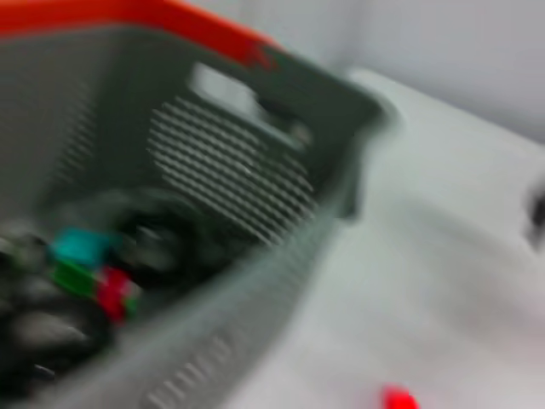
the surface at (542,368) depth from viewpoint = 44.3 cm.
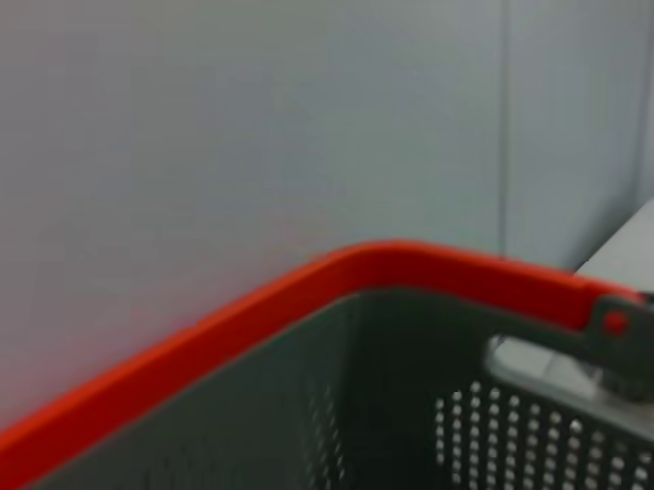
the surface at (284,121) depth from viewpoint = 29.0 cm.
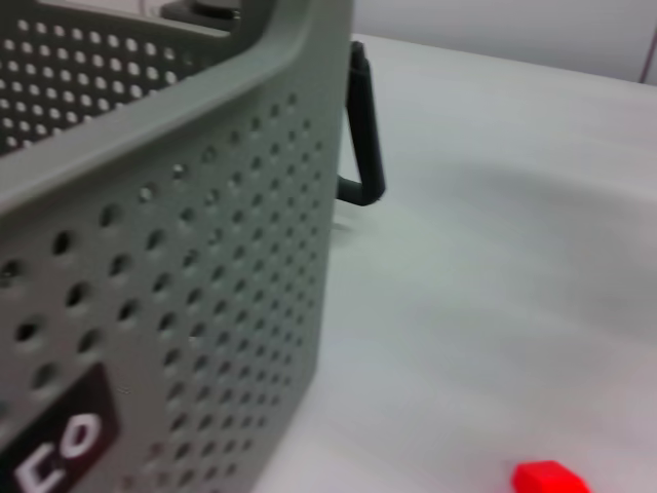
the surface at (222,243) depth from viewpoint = 14.6 cm.
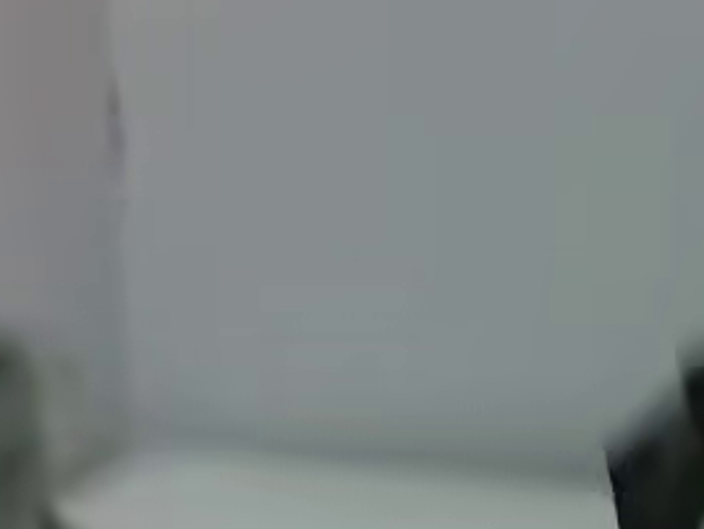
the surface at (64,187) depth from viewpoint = 84.1 cm.
